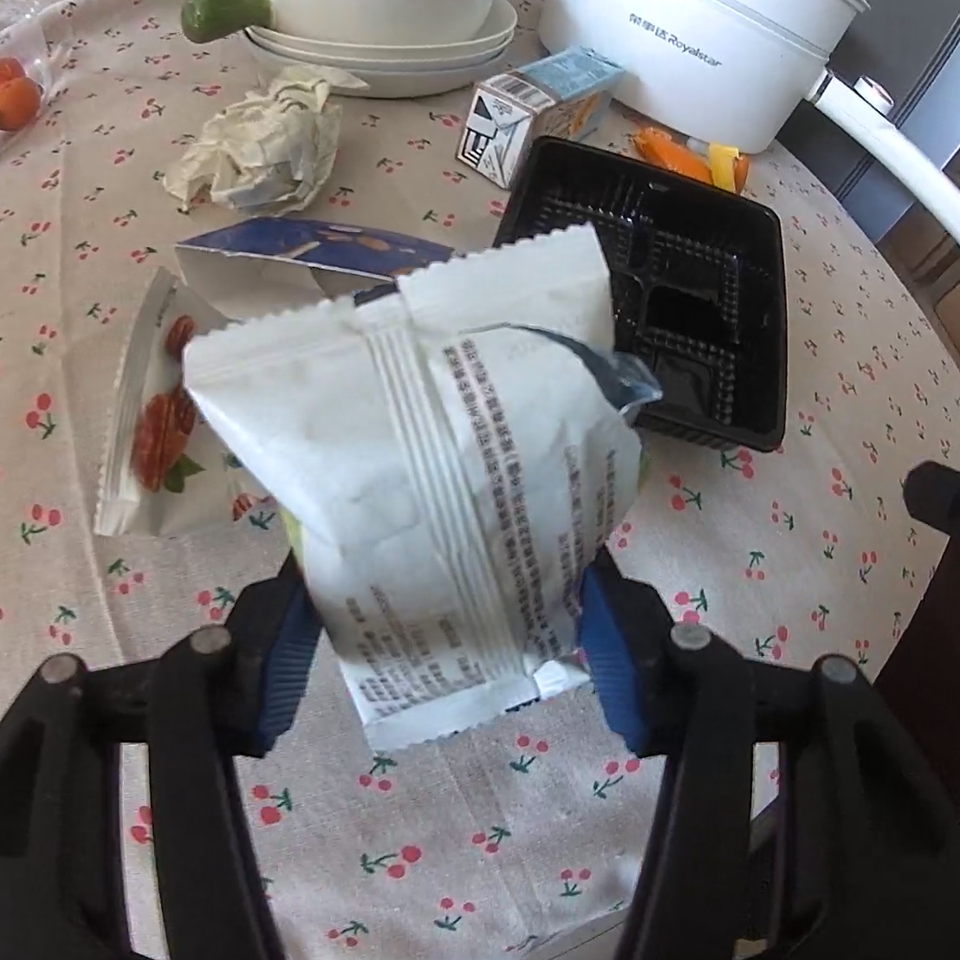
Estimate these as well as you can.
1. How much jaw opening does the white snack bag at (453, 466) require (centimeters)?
Probably around 6.5 cm.
